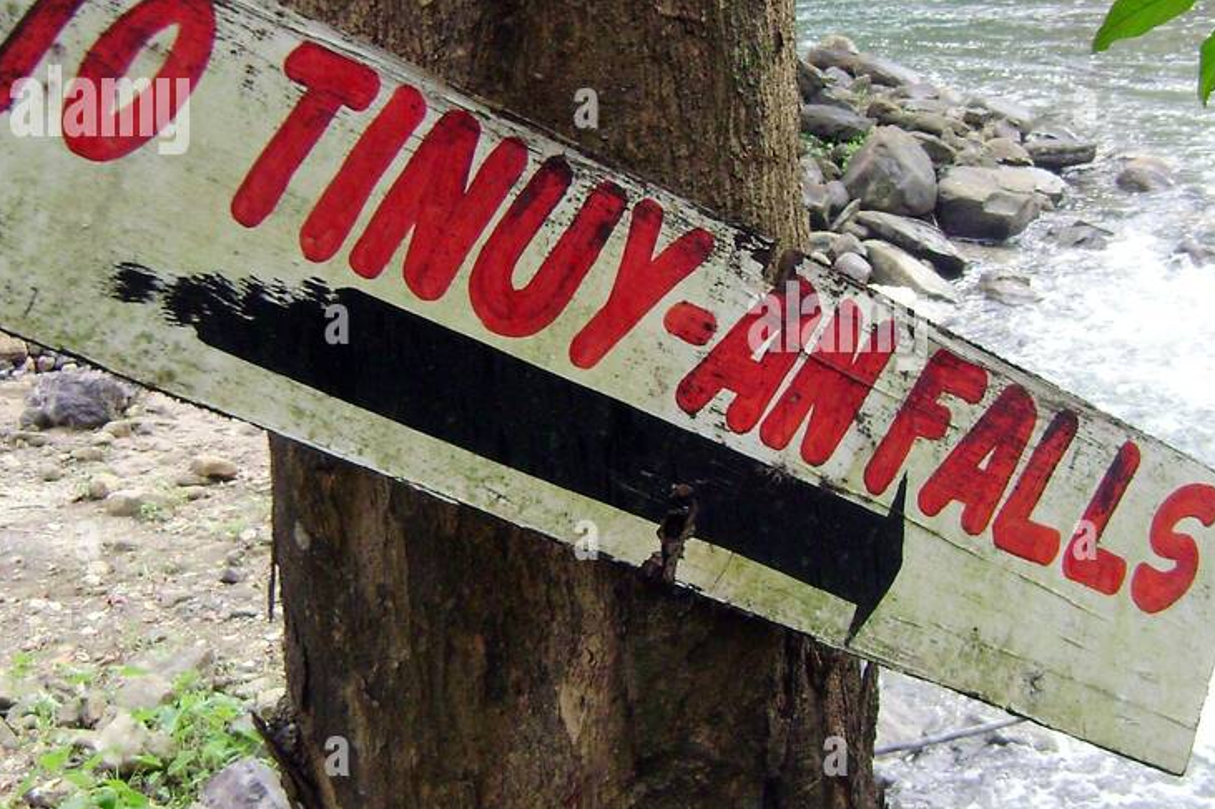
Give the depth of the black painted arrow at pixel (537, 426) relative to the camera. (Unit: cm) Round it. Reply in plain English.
The camera sees the black painted arrow at pixel (537, 426) at a depth of 142 cm.
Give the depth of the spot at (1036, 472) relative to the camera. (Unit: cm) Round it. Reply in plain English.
The camera sees the spot at (1036, 472) at a depth of 153 cm.
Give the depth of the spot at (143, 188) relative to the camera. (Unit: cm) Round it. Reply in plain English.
The camera sees the spot at (143, 188) at a depth of 137 cm.
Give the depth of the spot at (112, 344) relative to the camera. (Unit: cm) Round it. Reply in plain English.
The camera sees the spot at (112, 344) at a depth of 137 cm.
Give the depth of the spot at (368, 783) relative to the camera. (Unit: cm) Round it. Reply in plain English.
The camera sees the spot at (368, 783) at a depth of 154 cm.
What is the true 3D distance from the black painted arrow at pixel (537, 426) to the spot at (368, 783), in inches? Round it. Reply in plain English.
A straight line from the black painted arrow at pixel (537, 426) to the spot at (368, 783) would be 11 in long.
